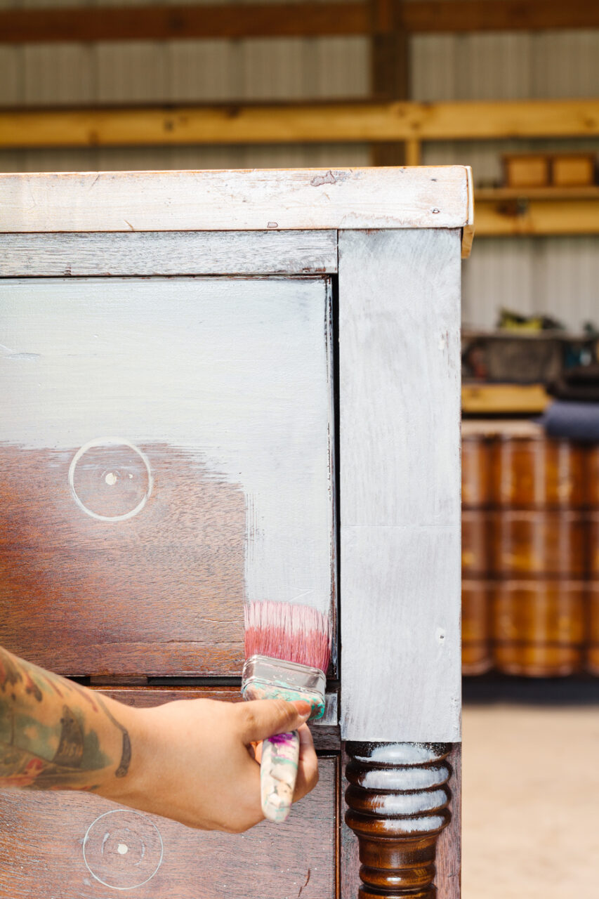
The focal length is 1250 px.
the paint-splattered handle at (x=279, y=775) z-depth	36.1 in.
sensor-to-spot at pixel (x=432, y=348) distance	39.9 in.
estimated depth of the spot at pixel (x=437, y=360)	39.8 in.
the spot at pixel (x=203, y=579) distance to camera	40.4 in.
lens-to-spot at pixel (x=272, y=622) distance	40.2 in.
